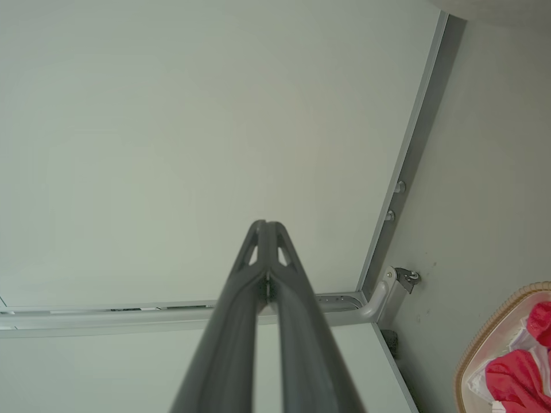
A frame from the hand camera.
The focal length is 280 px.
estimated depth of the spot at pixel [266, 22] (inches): 20.9
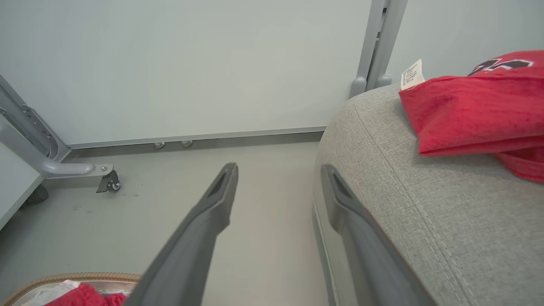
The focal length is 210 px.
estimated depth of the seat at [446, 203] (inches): 6.5
